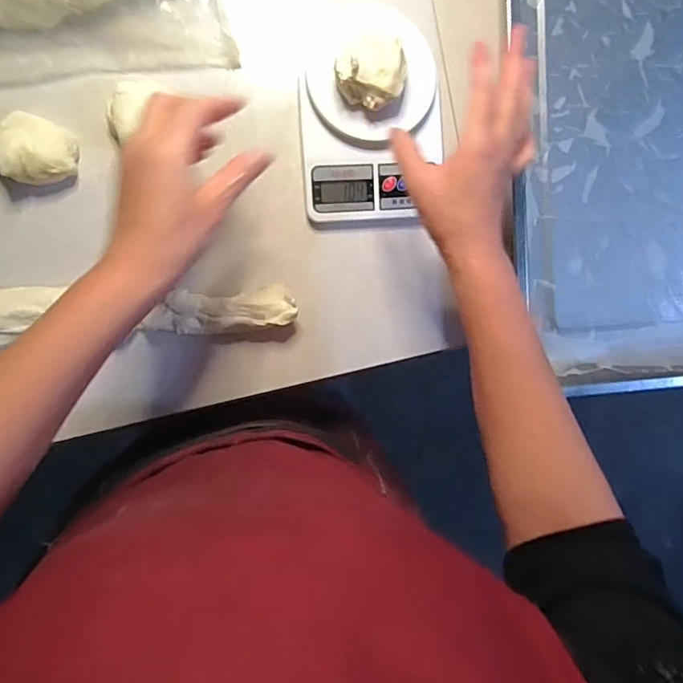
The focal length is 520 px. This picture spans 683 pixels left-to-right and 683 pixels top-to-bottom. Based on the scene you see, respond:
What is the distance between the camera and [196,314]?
1.610 ft

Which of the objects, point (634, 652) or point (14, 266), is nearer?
point (634, 652)

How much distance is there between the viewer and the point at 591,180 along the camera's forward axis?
51.8cm

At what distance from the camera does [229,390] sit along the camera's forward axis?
526 millimetres

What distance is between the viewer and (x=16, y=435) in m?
0.305

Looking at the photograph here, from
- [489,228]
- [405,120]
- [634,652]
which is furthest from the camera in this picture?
[405,120]

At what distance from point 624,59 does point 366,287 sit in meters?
0.376

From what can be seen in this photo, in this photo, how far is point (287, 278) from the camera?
1.667ft

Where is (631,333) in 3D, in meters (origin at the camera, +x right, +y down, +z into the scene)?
(0.322, -0.013, 0.552)

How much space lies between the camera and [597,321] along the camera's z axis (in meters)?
0.544

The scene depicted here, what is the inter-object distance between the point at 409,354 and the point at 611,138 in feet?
1.056

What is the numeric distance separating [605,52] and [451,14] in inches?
6.98

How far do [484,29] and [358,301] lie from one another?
0.996 ft

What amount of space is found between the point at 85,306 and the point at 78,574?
13.7cm

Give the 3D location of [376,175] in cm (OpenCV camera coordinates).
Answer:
(3.4, -16.3, 47.5)

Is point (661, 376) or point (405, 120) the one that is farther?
point (661, 376)

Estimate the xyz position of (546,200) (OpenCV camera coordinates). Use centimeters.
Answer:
(22.1, -15.3, 51.7)

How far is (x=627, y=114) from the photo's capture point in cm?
50.7

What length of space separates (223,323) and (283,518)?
221 millimetres

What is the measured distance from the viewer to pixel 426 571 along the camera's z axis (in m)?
0.286

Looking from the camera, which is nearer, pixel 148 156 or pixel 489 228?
pixel 148 156

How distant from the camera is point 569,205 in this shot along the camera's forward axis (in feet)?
1.705

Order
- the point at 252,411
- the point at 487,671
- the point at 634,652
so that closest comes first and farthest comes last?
the point at 487,671 → the point at 634,652 → the point at 252,411
